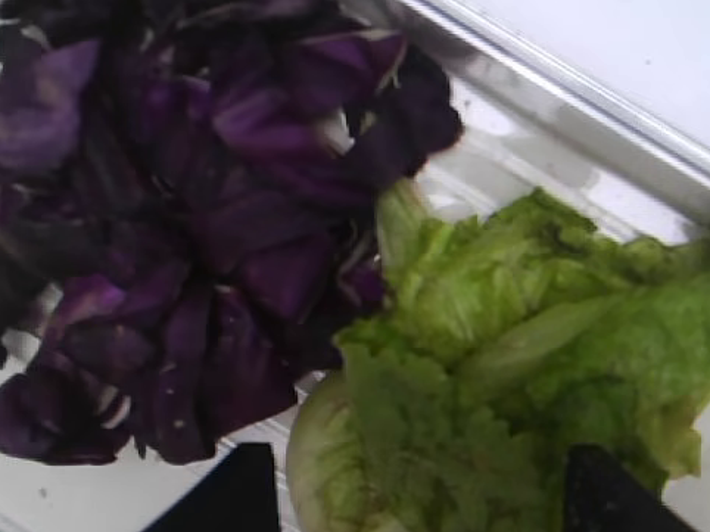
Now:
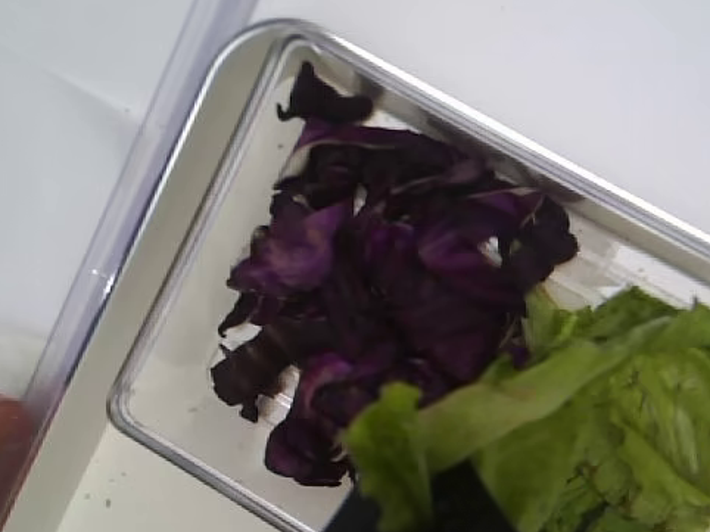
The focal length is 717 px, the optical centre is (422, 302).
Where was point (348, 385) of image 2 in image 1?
[114, 323]
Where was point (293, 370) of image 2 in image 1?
[56, 294]
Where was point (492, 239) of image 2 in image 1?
[340, 112]
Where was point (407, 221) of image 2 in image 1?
[205, 76]
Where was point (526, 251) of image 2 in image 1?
[383, 129]
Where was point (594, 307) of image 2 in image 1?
[482, 217]
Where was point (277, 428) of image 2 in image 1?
[9, 383]
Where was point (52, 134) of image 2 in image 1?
out of view
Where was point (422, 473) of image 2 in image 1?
on the gripper
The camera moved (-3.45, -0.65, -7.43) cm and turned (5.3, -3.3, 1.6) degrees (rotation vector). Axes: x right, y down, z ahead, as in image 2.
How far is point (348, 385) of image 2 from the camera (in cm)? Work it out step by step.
In image 1: (114, 323)
Lens distortion: small
With the camera's turn undone = (114, 323) rotated by (-5.3, 3.3, -1.6) degrees = (161, 396)
Parallax in x = 161 - 348 = -187 px
Pixels from centre = 161 - 422 = -261 px
Depth = (focal length * move right - pixels from centre * move ahead) / parallax = (717 * (-3.45) - (-261) * (-7.43)) / (-187) = (-2473.65 - 1939.23) / (-187) = -4412.88 / (-187) = 23.6 cm
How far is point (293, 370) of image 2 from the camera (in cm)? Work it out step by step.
In image 1: (56, 294)
Lens distortion: small
With the camera's turn undone = (56, 294) rotated by (-5.3, 3.3, -1.6) degrees = (106, 369)
Parallax in x = 106 - 293 = -187 px
Pixels from centre = 106 - 422 = -316 px
Depth = (focal length * move right - pixels from centre * move ahead) / parallax = (717 * (-3.45) - (-316) * (-7.43)) / (-187) = (-2473.65 - 2347.88) / (-187) = -4821.53 / (-187) = 25.8 cm
